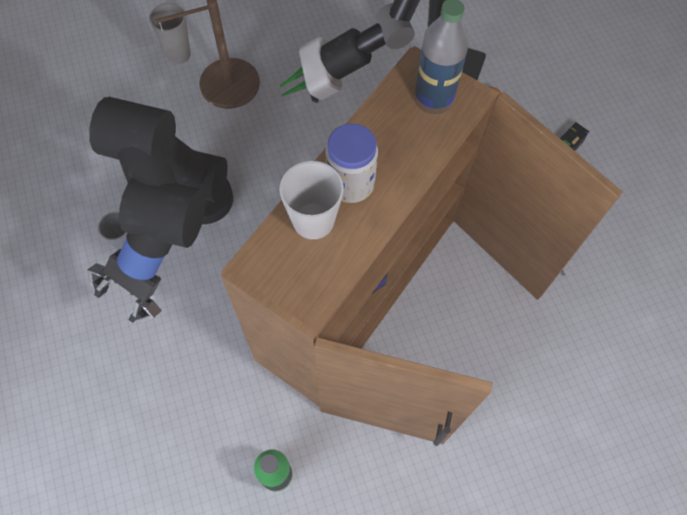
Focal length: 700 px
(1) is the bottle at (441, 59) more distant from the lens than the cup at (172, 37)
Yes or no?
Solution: No.
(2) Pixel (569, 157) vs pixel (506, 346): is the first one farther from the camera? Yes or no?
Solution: No.
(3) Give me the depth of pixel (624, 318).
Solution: 1.46m.
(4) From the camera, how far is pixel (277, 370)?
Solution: 1.34m.
